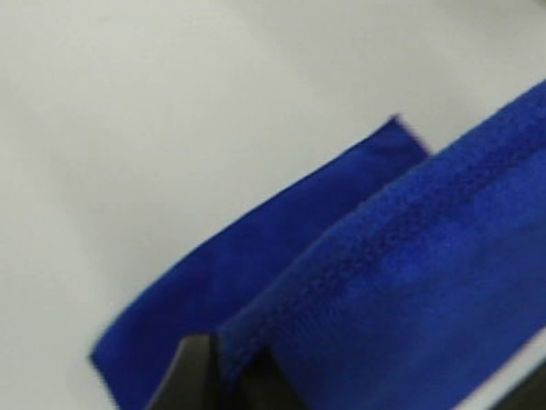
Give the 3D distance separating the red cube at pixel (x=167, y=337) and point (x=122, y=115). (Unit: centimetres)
Not found.
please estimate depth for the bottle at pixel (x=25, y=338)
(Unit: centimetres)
No bottle in view.
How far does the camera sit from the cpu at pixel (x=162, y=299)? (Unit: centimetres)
Cpu not visible.
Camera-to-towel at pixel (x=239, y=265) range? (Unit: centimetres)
52.7 cm.
